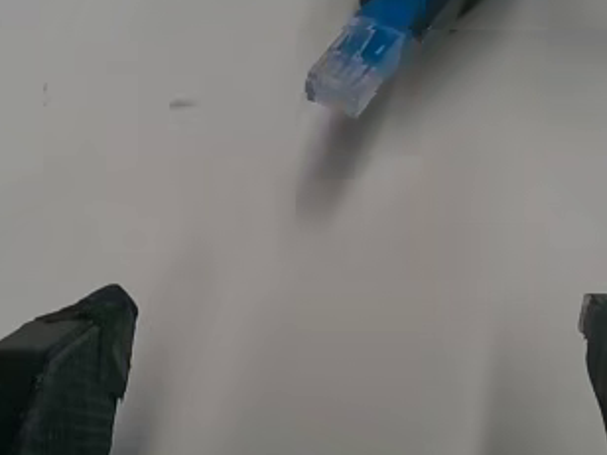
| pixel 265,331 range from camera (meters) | 0.158 |
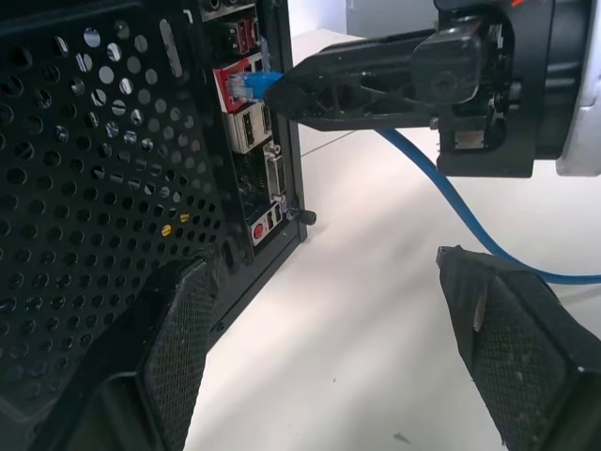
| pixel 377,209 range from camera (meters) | 0.296 |
